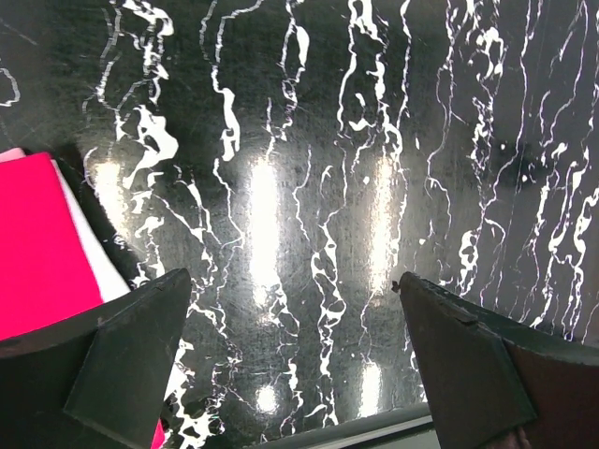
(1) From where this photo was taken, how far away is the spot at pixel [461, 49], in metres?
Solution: Approximately 0.321 metres.
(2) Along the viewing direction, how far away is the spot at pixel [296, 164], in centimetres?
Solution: Approximately 29.8 centimetres.
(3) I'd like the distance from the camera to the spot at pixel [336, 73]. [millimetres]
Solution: Approximately 290 millimetres.
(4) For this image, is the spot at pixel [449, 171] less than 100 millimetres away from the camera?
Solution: No.
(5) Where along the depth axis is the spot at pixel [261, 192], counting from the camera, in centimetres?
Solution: Approximately 29.4 centimetres.
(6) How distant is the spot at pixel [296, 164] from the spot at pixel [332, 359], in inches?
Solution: Approximately 7.7 inches.
